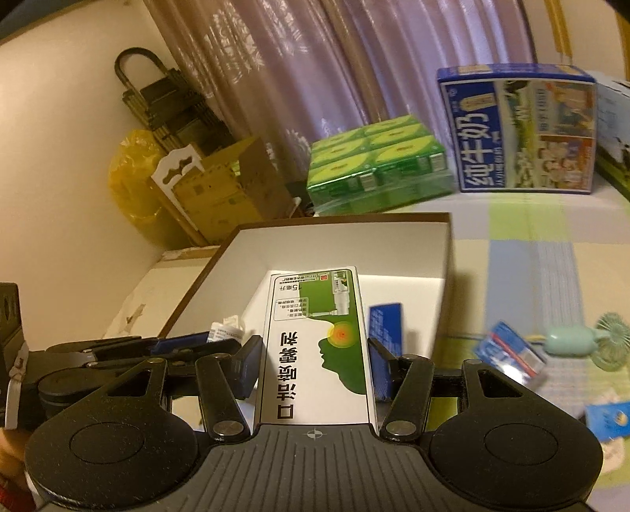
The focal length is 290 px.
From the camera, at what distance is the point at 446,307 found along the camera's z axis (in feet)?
0.960

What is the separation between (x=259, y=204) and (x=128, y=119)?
102.7 cm

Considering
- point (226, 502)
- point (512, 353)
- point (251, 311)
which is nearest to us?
point (226, 502)

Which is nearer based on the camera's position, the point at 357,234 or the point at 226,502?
the point at 226,502

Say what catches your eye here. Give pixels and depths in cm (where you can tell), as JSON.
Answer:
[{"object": "blue tube", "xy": [606, 423]}, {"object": "blurred blue-and-red pack", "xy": [508, 353], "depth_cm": 25.4}, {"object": "mint handheld fan", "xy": [583, 345]}, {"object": "box", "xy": [347, 232], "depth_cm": 40.4}]

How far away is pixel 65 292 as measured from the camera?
3.541 ft

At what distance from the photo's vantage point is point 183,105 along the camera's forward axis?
1520 mm

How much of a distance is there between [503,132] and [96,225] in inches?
65.66

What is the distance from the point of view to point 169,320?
15.06 inches

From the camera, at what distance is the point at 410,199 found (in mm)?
525

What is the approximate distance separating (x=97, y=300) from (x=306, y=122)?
1519 millimetres

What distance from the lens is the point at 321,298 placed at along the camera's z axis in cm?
14.7

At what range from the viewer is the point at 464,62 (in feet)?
3.104

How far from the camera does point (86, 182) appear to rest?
1125 millimetres

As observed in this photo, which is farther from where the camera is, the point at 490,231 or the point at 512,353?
the point at 490,231

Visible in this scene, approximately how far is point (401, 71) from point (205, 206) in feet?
3.673

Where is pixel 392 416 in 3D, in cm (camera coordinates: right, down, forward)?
(1.9, 3.4, 6.3)

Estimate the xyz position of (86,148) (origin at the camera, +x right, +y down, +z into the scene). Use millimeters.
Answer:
(-1188, -648, 1088)
